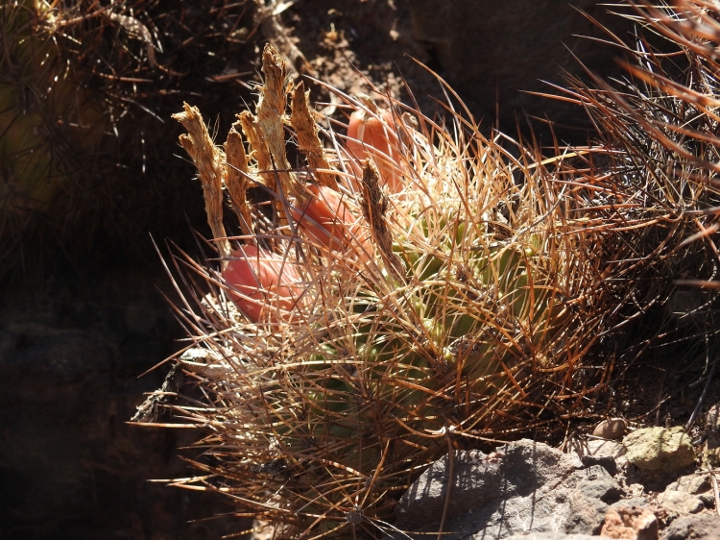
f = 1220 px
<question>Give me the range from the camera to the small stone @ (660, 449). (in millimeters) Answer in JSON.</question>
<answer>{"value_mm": 377}</answer>
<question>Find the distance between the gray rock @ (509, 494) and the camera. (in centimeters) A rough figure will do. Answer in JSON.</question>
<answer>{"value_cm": 38}</answer>
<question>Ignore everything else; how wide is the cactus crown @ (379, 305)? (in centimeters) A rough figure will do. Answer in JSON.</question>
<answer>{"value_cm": 16}</answer>
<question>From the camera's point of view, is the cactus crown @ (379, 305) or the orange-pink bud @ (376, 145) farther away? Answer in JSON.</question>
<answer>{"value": "orange-pink bud"}</answer>
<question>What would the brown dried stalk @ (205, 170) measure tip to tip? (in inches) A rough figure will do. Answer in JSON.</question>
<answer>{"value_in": 2}</answer>
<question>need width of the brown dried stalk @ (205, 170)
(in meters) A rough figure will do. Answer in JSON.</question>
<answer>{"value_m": 0.01}</answer>
